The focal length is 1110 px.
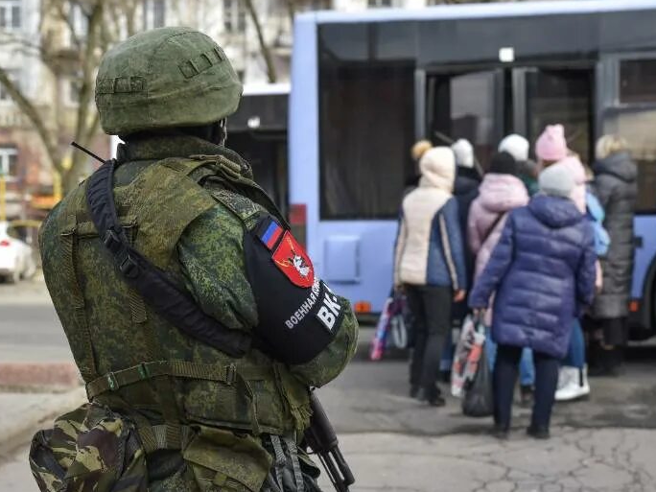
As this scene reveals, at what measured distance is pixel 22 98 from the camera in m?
25.4

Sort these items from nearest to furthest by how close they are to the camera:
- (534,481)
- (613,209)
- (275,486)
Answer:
(275,486) < (534,481) < (613,209)

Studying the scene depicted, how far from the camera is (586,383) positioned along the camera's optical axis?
26.0 ft

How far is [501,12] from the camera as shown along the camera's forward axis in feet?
32.1

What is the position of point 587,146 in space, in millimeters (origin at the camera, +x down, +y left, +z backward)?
(-863, -2241, -9496)

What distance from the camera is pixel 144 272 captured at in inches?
87.5

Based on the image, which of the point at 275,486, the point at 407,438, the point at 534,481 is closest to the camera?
the point at 275,486

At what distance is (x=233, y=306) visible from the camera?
2208 millimetres

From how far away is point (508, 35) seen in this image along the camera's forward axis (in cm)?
974

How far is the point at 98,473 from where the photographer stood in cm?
223

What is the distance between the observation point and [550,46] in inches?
381

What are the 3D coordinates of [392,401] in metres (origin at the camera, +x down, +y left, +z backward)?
(1.13, -0.47, -8.06)

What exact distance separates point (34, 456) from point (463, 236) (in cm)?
609

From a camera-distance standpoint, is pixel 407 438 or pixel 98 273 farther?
pixel 407 438

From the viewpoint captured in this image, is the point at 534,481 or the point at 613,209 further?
the point at 613,209

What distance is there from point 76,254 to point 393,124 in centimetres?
774

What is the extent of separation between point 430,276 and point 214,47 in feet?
17.7

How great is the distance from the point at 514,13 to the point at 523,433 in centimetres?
431

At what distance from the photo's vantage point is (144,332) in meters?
2.28

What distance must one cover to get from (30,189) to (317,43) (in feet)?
122

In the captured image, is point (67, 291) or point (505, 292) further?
point (505, 292)

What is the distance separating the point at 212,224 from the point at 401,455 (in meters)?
4.49

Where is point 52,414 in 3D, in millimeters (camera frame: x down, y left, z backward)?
(1128, 1839, -7526)
